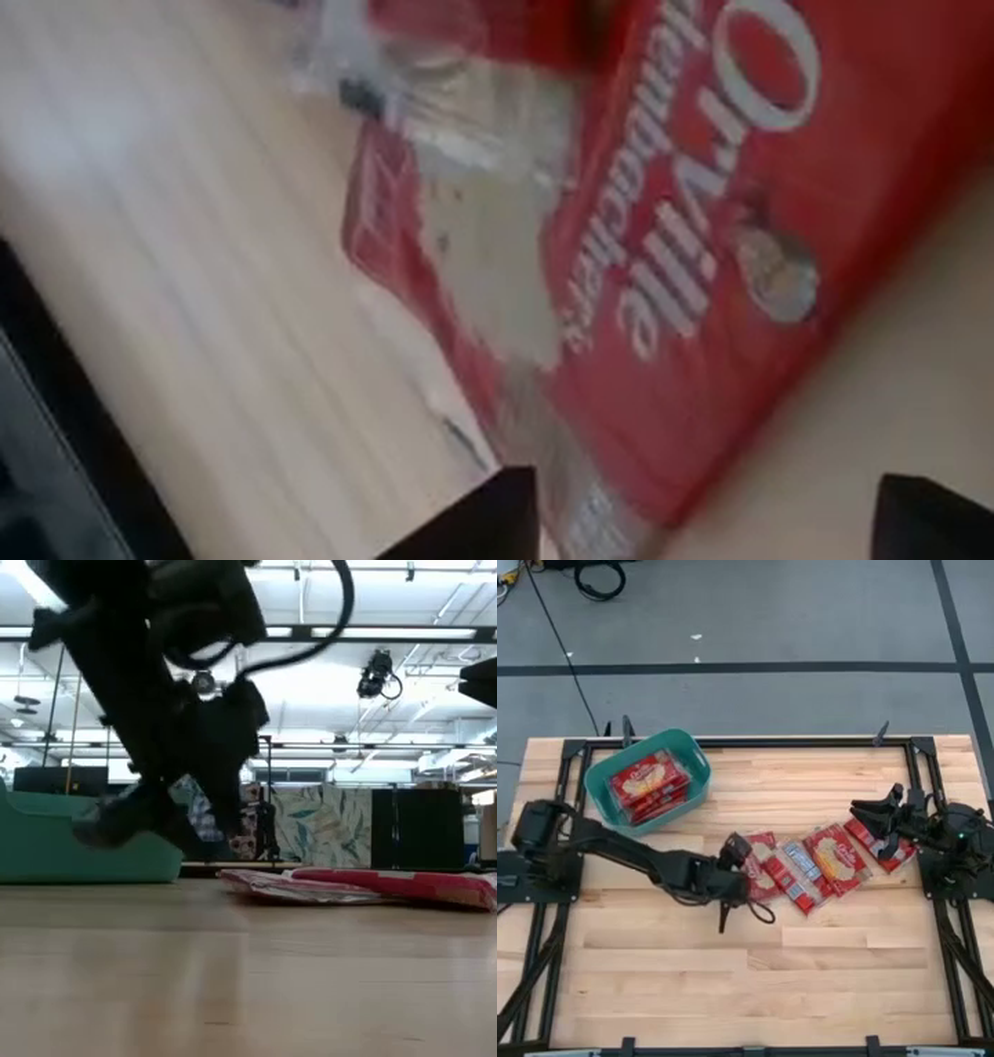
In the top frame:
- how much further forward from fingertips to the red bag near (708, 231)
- About 2.9 centimeters.
